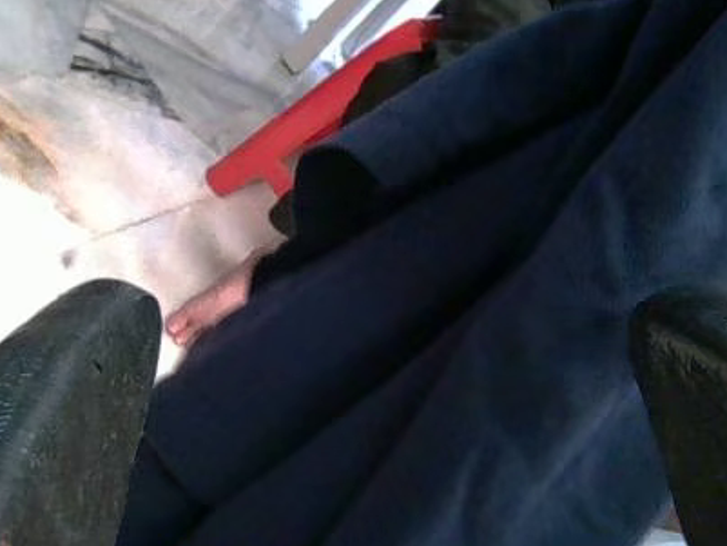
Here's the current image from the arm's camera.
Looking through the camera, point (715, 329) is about 7.9 centimeters away.
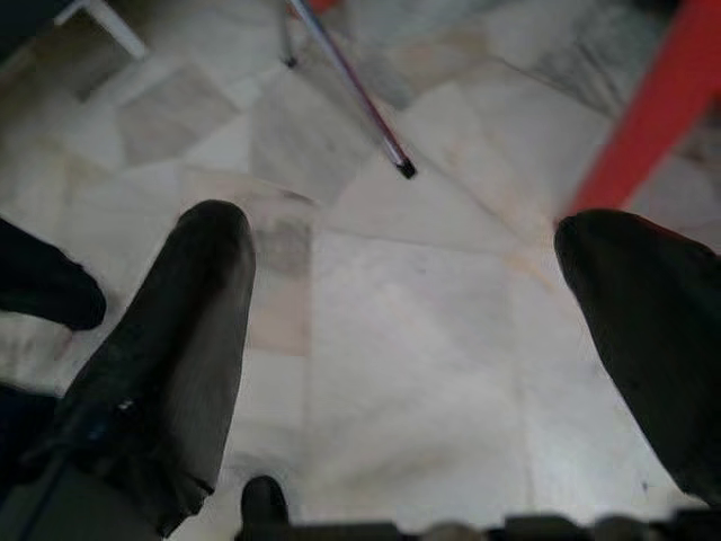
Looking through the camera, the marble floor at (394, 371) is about 68.2 centimeters away.
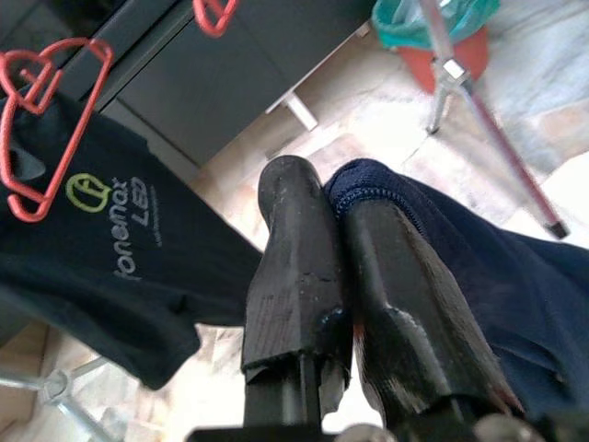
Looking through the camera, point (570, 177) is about 72.2 centimeters away.
